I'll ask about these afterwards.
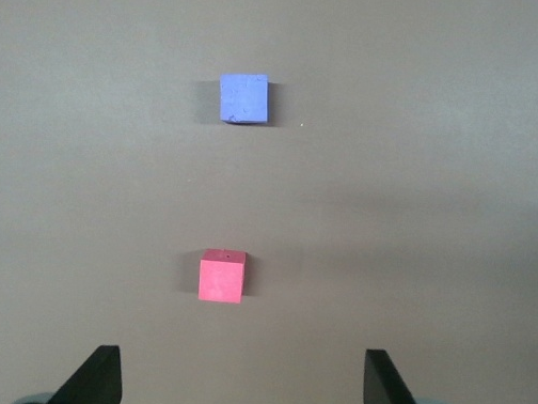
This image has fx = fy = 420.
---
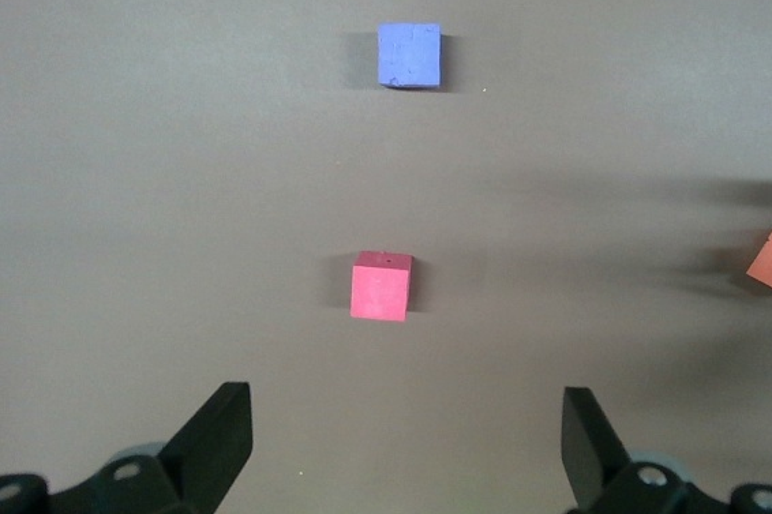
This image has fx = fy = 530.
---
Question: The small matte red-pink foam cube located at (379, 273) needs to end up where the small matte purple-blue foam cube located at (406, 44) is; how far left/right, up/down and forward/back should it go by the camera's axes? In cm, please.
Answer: right: 3.2 / up: 23.0 / back: 4.9

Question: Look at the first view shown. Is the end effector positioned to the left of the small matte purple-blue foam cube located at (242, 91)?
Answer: nope

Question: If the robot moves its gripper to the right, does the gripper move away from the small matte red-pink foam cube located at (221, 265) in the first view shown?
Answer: yep

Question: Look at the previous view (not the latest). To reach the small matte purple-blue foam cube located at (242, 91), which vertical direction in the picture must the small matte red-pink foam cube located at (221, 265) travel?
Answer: up

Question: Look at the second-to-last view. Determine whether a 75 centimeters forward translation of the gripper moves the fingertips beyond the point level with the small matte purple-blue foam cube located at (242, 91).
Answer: yep

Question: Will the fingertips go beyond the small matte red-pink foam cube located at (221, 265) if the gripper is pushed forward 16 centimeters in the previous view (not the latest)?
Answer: nope

